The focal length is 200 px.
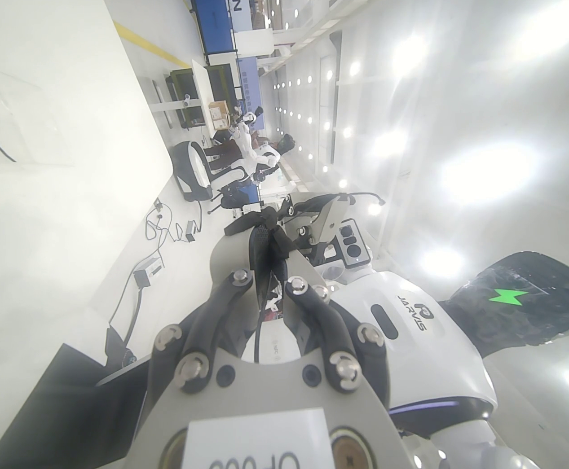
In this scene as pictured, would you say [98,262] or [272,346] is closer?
[98,262]

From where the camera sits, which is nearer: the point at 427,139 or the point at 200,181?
the point at 200,181

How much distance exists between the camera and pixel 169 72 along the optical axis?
2.596m

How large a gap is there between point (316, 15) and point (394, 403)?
23.179ft

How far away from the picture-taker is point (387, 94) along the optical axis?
154.82 inches

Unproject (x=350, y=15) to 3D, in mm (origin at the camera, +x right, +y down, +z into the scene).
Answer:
(1399, -4667, 4325)

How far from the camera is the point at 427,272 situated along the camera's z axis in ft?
12.594

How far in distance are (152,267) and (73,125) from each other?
130.4 cm

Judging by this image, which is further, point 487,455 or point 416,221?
point 416,221

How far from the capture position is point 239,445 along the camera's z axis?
1.86 inches

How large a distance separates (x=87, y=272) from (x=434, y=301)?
2.117 ft

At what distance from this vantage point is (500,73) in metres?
2.636

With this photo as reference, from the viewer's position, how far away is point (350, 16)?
14.214 feet

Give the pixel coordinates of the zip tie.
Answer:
(258,326)

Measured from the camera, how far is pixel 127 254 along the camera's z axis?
4.127 ft

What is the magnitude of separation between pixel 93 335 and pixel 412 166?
4.580m

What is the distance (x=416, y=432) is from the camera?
0.363 metres

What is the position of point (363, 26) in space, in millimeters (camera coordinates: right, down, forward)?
(1573, -4219, 4119)
